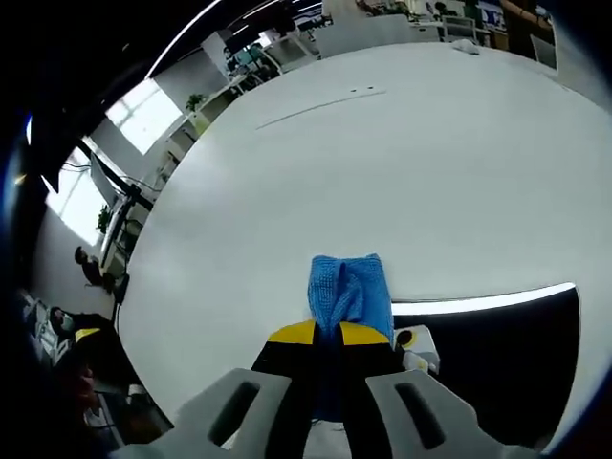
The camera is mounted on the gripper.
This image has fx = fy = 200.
[request] How much distance lies between the surface at (351, 143) and the surface at (456, 158), point to point? Round it. Reply in plain English.
[reply] Best guess: 0.12m.
[request] Camera-to-surface at (456, 158) range? Round it. Reply in plain English.
[reply] The depth is 0.16m.
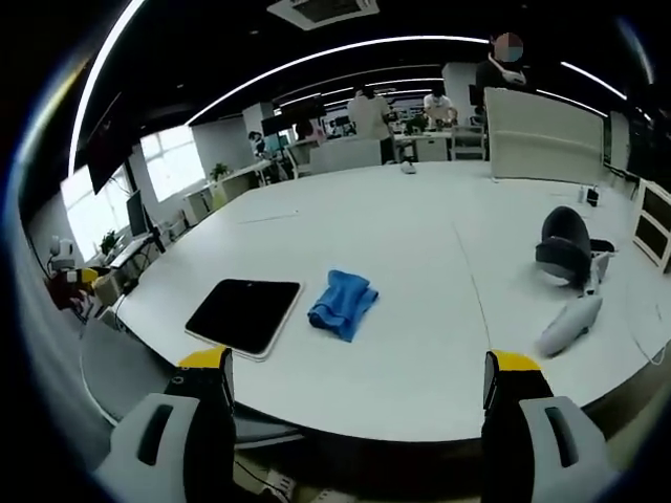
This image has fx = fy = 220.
[request] How much distance lies between the surface at (449, 425) and the surface at (387, 410), point to point? Round it. Reply in plain English.
[reply] Best guess: 0.07m.
[request] Camera-to-surface at (308, 112) range? Round it. Reply in plain English.
[reply] The depth is 2.41m.
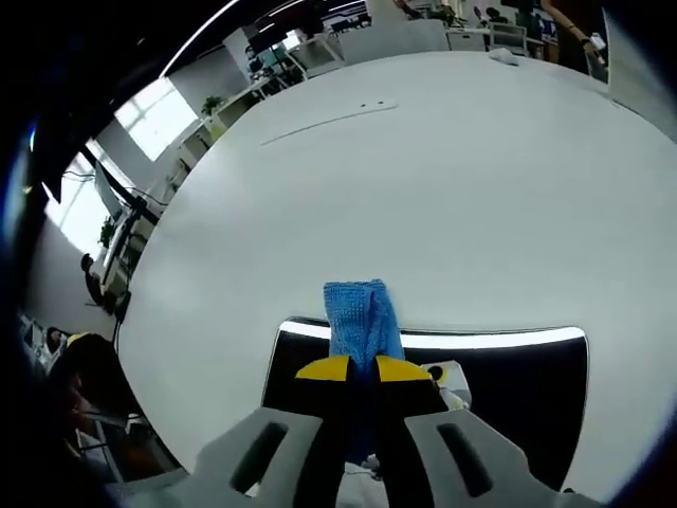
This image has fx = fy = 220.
[request] How much distance lies between the surface at (276, 309) and the surface at (489, 186), point to point? Round it. Reply in plain English.
[reply] Best guess: 0.22m.
[request] Camera-to-surface at (276, 169) range? Round it. Reply in plain English.
[reply] The depth is 0.30m.
